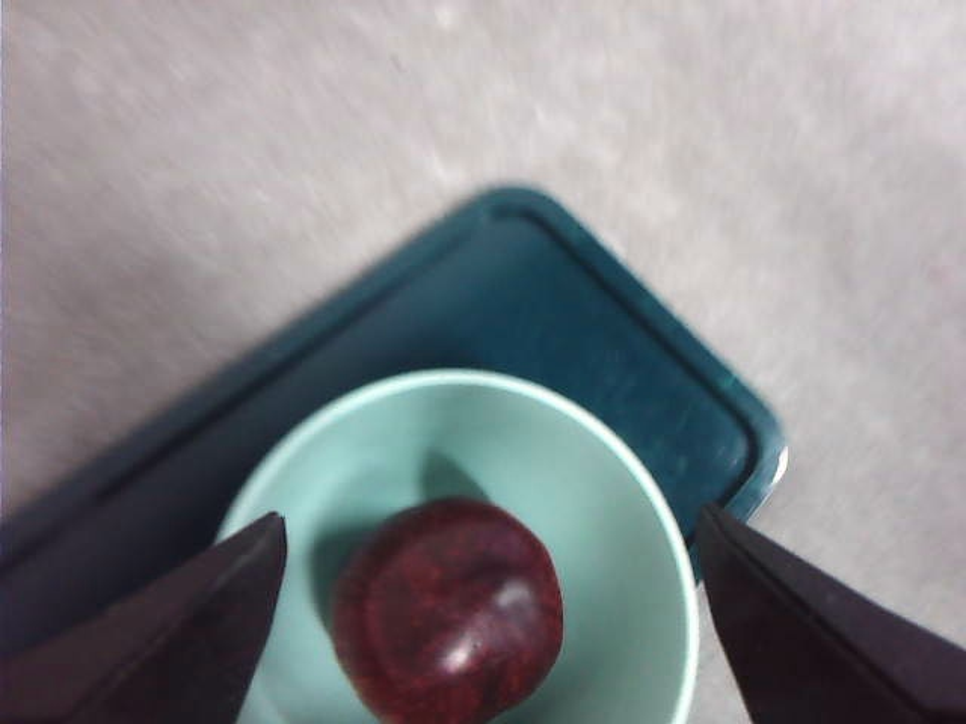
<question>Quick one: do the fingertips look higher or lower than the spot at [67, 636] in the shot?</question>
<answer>higher</answer>
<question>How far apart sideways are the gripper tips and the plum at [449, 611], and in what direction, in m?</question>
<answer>left: 0.012 metres</answer>
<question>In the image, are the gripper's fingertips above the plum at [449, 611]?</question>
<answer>yes</answer>
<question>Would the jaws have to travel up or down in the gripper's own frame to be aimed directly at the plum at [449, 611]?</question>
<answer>down</answer>
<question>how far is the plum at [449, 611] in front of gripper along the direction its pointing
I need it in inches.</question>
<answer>approximately 1.2 inches</answer>
